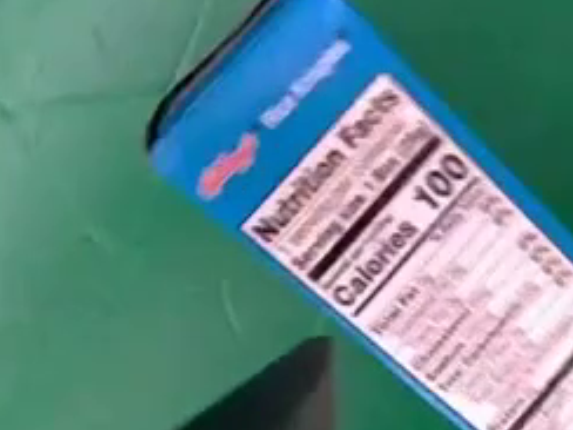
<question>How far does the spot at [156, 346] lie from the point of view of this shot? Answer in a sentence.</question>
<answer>The range from the camera to the spot at [156, 346] is 21.4 cm.</answer>
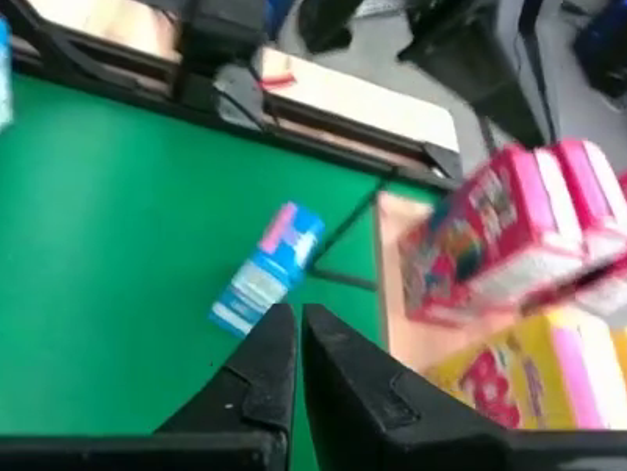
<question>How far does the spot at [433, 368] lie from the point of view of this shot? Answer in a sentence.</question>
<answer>The range from the camera to the spot at [433, 368] is 32.3 cm.</answer>
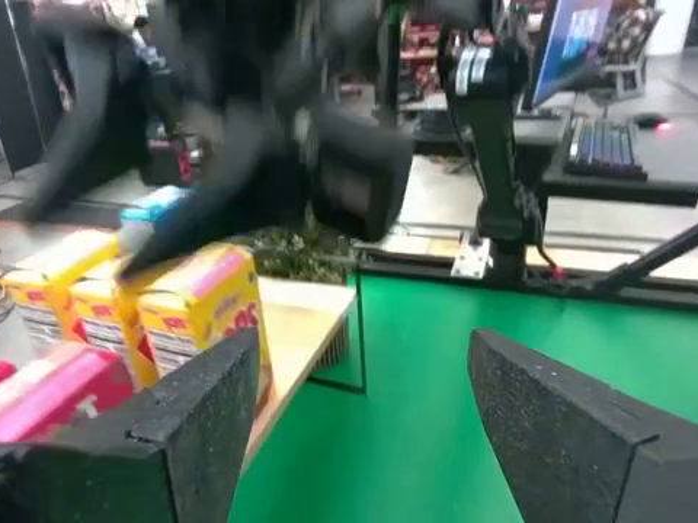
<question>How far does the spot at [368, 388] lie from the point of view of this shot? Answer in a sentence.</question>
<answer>The range from the camera to the spot at [368, 388] is 57.6 cm.</answer>
